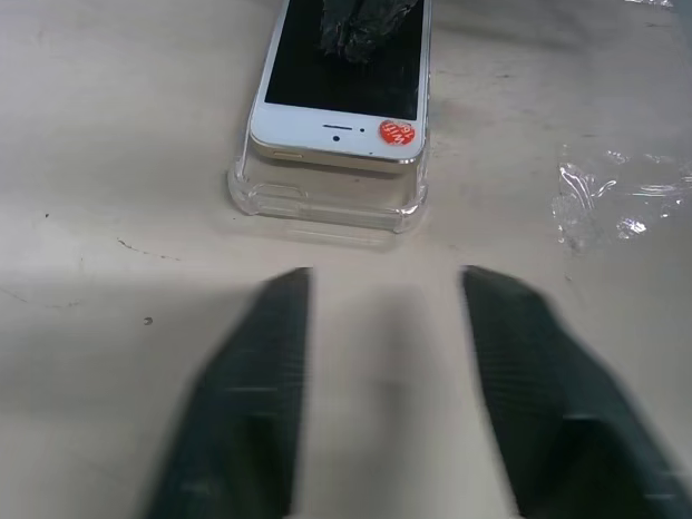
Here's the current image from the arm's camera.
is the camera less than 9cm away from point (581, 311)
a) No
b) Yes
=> a) No
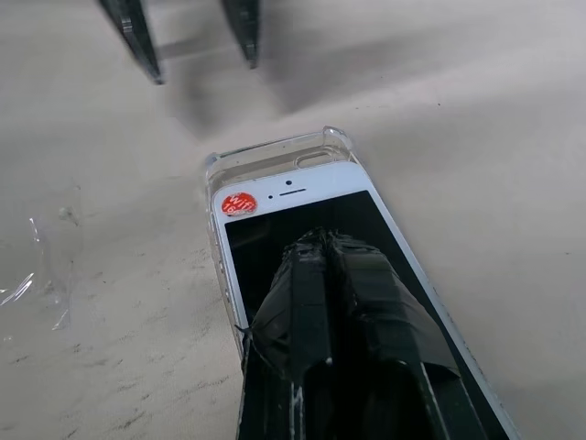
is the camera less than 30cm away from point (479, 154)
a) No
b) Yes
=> b) Yes
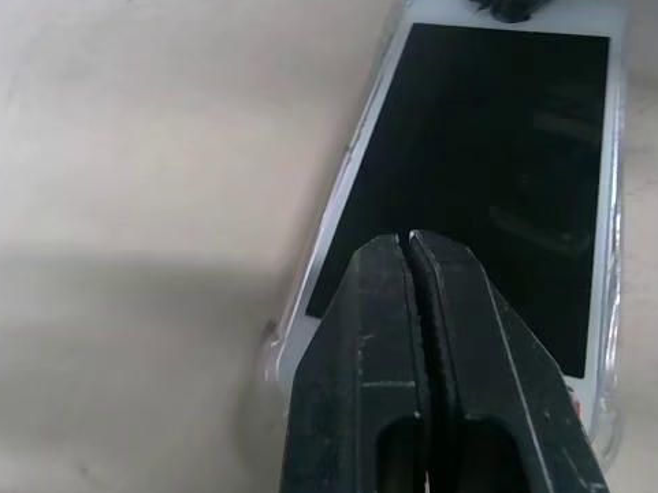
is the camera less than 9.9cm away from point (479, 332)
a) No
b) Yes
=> b) Yes
